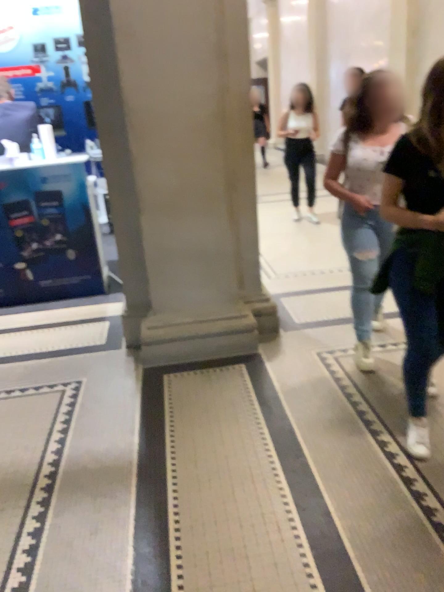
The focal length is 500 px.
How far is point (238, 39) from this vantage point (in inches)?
109

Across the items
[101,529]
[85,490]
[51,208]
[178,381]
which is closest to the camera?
[101,529]

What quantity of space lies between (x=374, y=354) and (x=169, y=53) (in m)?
1.95

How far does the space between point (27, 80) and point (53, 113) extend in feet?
1.10

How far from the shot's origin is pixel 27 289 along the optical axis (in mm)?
4148

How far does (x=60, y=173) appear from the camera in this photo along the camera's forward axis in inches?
154

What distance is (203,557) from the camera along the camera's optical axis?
5.64ft

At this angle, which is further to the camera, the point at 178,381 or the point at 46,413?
the point at 178,381

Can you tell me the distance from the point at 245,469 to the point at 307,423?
1.41 ft

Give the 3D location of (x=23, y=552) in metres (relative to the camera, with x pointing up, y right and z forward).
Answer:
(-0.93, -0.72, 1.79)

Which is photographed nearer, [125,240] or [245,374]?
[245,374]

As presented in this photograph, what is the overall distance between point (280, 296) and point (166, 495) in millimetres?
2222

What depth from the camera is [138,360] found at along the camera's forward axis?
304cm

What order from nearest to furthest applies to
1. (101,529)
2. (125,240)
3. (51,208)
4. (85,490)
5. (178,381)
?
(101,529), (85,490), (178,381), (125,240), (51,208)

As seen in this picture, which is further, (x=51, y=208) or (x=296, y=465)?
(x=51, y=208)

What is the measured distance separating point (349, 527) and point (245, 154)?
6.62 ft

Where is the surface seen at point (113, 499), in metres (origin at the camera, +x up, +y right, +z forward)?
(-0.82, -0.44, 2.00)

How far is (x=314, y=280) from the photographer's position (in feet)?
13.8

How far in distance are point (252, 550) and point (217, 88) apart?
7.21ft

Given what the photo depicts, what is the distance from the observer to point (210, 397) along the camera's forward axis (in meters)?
2.65

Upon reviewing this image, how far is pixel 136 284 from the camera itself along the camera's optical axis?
10.2ft

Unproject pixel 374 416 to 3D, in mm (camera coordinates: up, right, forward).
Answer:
(-578, 719, 2361)

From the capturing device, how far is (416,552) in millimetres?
1673
